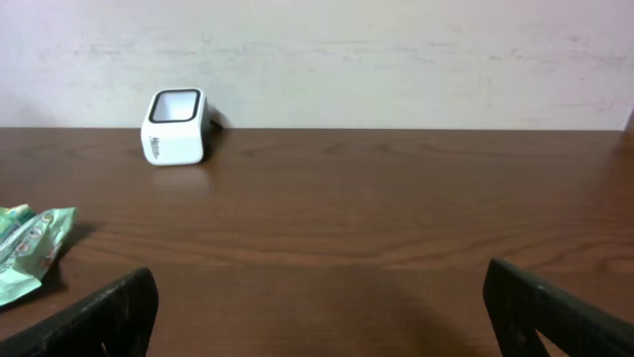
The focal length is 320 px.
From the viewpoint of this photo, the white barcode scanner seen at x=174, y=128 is 0.47 m away.
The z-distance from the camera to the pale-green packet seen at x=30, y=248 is 0.30 m.
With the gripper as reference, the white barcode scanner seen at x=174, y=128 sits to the left.
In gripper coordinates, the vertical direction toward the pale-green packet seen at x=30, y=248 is down.
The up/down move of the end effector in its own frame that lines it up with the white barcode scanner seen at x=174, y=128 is 0.06 m down.
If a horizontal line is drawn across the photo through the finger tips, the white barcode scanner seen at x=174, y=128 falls above it.
